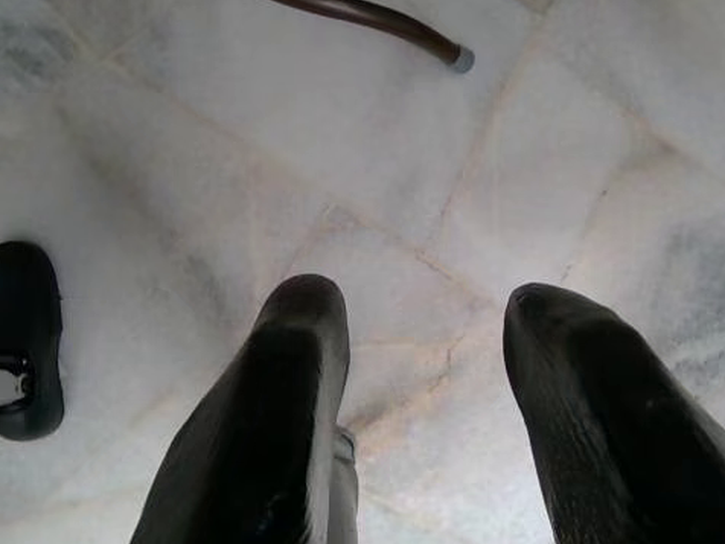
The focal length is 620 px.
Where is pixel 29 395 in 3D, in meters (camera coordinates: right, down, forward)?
(-0.310, 0.115, 0.578)

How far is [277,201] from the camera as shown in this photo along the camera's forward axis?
63.7 cm

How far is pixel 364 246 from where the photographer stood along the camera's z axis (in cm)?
64.2

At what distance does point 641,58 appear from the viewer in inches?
25.90

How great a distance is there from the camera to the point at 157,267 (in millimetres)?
632

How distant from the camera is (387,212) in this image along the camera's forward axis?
64.3cm

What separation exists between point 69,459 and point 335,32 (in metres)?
0.515

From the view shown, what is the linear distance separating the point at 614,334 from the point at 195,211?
59.7 centimetres

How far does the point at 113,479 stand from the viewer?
2.075 ft

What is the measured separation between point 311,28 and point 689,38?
1.345 ft

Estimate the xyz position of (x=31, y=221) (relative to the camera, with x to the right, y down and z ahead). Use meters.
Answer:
(-0.336, -0.051, 0.624)

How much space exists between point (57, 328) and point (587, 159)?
57.4 cm

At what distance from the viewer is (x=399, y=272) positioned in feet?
2.114

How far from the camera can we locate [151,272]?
63.2 centimetres

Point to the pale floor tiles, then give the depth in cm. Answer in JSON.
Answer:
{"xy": [564, 127], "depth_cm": 65.3}
